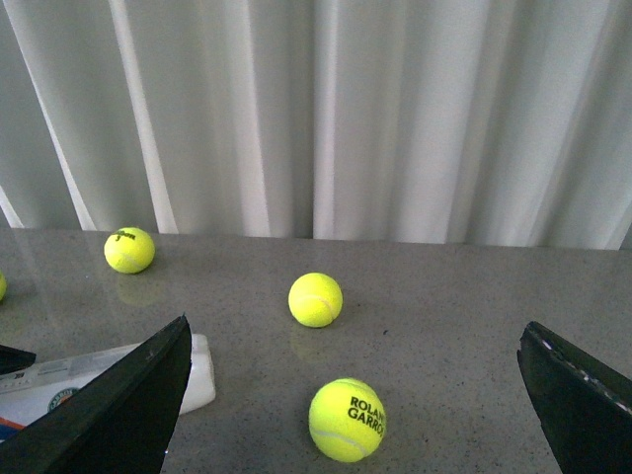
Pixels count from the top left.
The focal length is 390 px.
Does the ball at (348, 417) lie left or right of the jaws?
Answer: Right.
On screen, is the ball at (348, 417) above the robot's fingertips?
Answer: Nope.
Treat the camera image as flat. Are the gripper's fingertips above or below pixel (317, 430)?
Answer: Above.
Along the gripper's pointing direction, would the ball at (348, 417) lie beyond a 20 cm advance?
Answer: Nope.
